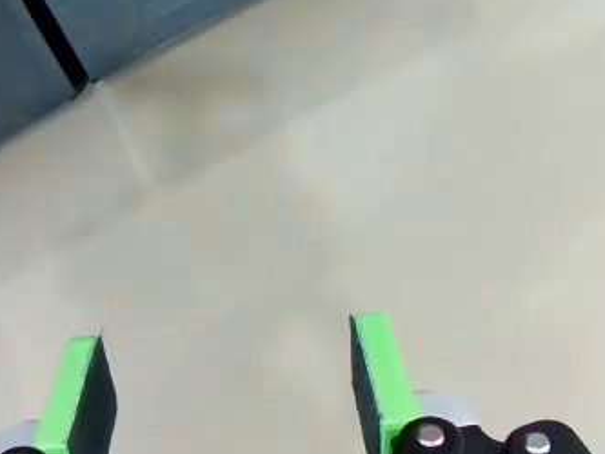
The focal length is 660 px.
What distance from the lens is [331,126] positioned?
37.8cm

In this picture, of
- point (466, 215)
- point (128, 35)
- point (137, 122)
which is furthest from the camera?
point (466, 215)

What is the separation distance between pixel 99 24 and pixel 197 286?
0.162 m

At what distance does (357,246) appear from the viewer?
1.278 feet

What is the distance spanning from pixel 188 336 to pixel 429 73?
21.2 cm

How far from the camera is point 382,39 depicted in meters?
0.374

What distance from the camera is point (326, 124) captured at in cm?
37.8

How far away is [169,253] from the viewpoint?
37.8 cm

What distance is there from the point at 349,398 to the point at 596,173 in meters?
0.213

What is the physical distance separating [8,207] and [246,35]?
0.174 meters

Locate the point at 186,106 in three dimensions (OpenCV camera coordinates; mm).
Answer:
(-66, -69, 367)

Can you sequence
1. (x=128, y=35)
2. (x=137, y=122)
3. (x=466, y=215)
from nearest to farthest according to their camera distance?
(x=128, y=35) < (x=137, y=122) < (x=466, y=215)

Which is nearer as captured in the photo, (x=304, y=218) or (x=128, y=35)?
(x=128, y=35)

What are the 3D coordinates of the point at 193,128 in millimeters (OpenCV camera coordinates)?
(-62, -56, 370)

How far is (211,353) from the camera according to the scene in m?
0.389

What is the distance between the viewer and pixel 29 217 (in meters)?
0.366

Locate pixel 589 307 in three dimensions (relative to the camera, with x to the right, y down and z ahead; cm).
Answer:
(19.3, 5.6, 41.3)

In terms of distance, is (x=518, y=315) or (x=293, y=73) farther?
(x=518, y=315)

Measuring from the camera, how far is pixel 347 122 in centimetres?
37.9

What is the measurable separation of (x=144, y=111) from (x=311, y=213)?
0.113m

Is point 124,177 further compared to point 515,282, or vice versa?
point 515,282

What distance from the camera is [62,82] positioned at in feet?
0.980

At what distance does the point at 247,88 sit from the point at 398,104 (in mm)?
89
